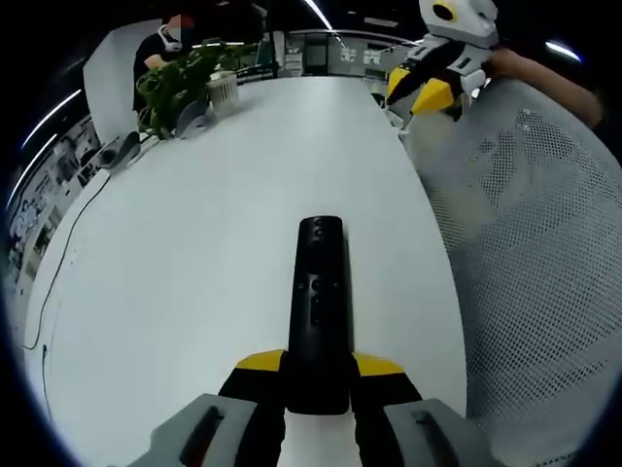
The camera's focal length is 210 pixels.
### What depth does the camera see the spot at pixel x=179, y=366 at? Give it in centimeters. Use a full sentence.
The spot at pixel x=179, y=366 has a depth from the camera of 11.0 cm.

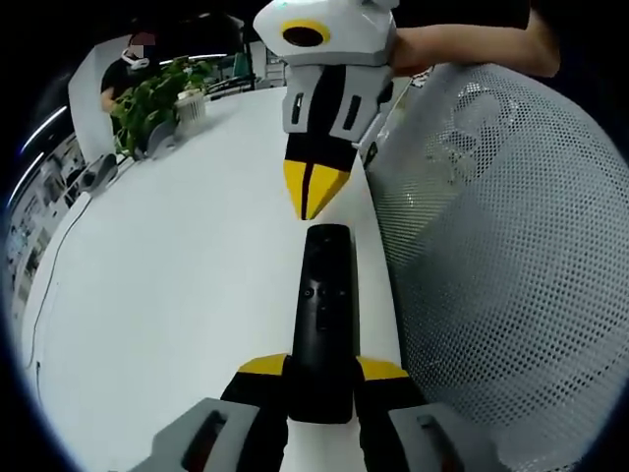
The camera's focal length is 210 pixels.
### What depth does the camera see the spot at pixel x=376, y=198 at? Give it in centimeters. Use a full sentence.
The spot at pixel x=376, y=198 has a depth from the camera of 22.5 cm.

